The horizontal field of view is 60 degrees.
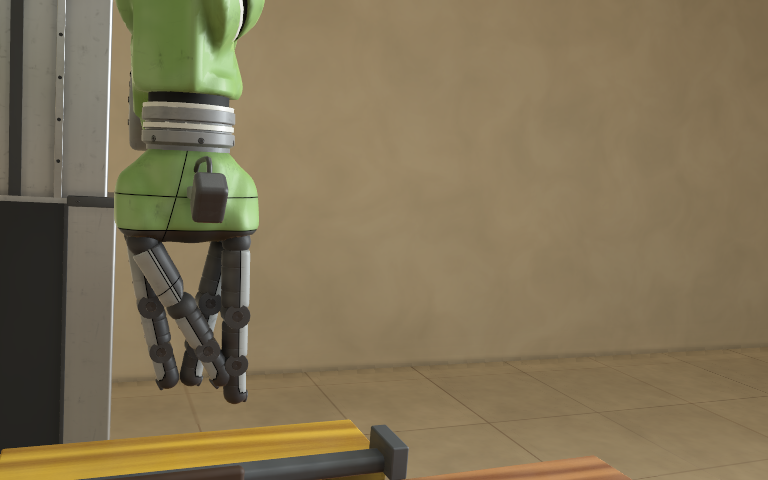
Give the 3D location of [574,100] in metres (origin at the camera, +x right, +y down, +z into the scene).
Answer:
(1.090, -0.798, 3.831)

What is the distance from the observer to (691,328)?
4438 mm

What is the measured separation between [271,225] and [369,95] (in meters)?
0.812

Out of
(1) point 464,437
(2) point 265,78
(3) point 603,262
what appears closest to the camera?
(1) point 464,437

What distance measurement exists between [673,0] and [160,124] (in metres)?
4.271

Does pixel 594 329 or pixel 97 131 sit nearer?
pixel 97 131

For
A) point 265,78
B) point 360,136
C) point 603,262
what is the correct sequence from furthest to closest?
point 603,262 → point 360,136 → point 265,78

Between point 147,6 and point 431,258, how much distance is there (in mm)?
3228

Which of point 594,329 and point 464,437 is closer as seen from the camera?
point 464,437

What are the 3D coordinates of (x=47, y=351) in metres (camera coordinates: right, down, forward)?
(-0.506, 0.168, 1.007)

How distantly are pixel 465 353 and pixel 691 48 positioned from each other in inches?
92.00

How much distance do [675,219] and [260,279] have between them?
2.666 m

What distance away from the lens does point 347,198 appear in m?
3.377

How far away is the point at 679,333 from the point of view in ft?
14.441

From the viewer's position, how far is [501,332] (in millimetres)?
3852

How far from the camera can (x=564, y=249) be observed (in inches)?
155.35

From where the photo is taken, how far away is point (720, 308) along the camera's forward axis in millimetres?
4518

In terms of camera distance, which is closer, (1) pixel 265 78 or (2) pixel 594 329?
(1) pixel 265 78

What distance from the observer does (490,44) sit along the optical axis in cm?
357.3

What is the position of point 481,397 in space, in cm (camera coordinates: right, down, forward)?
(47.2, 76.2, 324.0)

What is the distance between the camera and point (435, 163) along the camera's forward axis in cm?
354.2

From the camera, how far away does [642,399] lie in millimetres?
3394

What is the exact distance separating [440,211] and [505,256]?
499mm
